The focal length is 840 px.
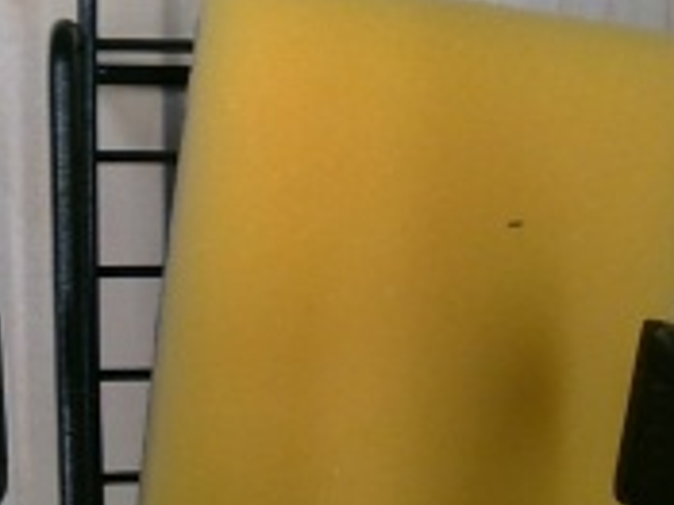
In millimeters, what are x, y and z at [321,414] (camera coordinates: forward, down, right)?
(109, 21, -2)

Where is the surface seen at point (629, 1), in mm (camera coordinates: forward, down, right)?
(190, -53, 61)

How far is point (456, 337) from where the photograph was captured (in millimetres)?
112

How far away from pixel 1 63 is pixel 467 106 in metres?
0.097

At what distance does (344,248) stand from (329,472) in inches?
1.16

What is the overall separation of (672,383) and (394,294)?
34mm

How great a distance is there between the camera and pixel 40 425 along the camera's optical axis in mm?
167

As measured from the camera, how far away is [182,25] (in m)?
0.167

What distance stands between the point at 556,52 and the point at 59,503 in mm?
129

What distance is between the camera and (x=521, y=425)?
0.379 ft

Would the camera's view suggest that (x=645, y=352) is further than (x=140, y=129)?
No

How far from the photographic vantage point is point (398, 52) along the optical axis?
10.7 cm

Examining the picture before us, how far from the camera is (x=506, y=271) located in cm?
11.2

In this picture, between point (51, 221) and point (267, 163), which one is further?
point (51, 221)

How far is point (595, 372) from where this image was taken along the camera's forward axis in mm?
110

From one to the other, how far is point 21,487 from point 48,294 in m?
0.042

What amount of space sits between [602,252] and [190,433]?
0.059 meters

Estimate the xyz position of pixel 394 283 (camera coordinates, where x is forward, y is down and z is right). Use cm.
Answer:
(10.9, 0.4, 0.7)

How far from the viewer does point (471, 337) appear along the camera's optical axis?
11.2cm

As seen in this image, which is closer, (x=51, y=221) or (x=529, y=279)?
(x=529, y=279)

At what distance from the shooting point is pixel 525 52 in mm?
111
